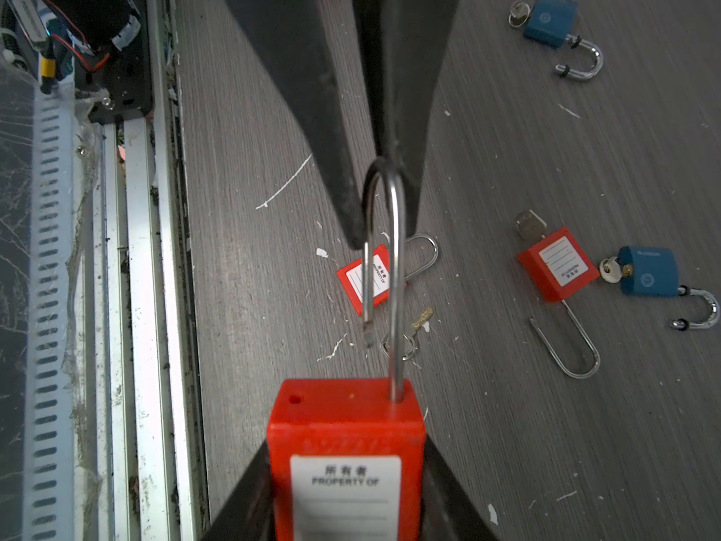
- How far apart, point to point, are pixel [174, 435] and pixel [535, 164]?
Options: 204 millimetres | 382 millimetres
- 382 millimetres
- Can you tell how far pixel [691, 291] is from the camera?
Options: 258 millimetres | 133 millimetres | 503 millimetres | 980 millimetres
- 258 millimetres
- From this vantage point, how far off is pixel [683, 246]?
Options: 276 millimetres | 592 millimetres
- 276 millimetres
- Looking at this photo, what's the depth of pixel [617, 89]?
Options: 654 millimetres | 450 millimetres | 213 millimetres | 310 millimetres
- 310 millimetres
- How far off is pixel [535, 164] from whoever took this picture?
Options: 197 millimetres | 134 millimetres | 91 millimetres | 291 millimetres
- 291 millimetres
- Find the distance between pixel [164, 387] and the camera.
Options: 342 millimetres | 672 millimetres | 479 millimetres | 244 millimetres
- 244 millimetres
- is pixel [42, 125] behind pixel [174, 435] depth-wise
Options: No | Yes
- Yes
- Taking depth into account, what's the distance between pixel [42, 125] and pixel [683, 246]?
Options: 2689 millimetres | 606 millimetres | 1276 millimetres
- 606 millimetres
